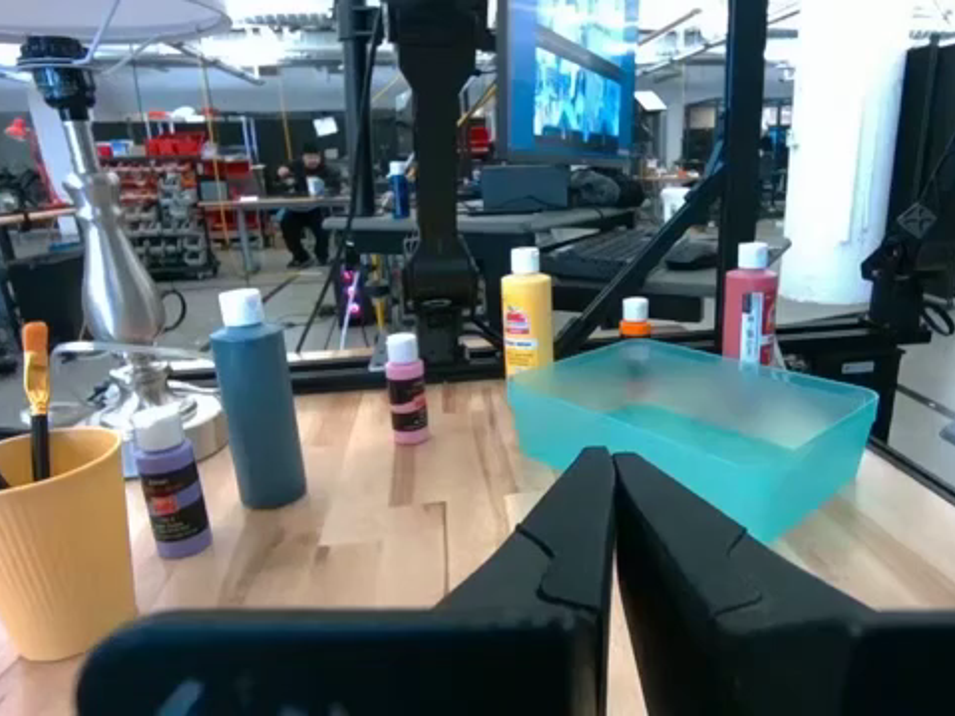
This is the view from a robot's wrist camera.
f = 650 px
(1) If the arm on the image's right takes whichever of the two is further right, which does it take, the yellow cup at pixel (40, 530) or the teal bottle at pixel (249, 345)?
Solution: the teal bottle
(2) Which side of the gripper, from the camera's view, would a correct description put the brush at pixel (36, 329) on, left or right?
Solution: left
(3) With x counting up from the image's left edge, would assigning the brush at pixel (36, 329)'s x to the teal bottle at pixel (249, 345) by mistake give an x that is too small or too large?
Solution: too small
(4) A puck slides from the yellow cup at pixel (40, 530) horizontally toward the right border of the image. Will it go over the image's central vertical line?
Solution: yes
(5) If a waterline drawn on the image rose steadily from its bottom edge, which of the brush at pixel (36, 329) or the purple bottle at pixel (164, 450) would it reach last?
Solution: the brush
